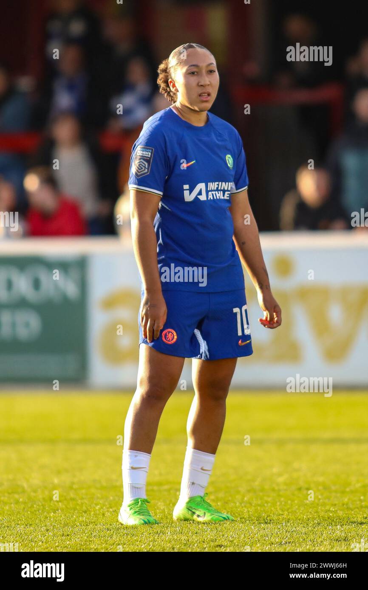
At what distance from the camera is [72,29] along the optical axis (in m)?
12.9

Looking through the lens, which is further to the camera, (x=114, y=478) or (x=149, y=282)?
(x=114, y=478)

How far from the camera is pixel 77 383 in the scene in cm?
1011

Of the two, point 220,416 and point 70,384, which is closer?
point 220,416

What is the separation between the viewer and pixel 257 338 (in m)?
9.92

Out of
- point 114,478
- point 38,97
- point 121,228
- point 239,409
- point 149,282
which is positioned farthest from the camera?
point 38,97

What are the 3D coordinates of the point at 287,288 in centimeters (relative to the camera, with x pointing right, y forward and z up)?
(95, 991, 6)

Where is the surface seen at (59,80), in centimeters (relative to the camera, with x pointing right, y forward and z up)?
(-150, 1300, 258)

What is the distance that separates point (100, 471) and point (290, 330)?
3.91 m

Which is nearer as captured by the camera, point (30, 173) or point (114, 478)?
point (114, 478)

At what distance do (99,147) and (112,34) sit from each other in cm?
170

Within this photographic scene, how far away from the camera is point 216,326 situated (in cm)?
469

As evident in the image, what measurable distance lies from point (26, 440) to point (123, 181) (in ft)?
16.9

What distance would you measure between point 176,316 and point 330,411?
4.48m

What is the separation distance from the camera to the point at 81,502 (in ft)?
17.5

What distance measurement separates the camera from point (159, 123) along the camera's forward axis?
459cm

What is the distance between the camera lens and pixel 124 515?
4.65 meters

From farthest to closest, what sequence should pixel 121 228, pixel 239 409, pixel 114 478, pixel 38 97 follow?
pixel 38 97 > pixel 121 228 > pixel 239 409 > pixel 114 478

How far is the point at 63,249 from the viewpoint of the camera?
10.2 m

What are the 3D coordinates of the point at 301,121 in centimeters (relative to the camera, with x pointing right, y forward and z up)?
(148, 1360, 218)

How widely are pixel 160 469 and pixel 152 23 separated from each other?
34.6 feet

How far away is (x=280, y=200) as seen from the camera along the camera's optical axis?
41.9 ft

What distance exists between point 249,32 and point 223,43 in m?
0.77
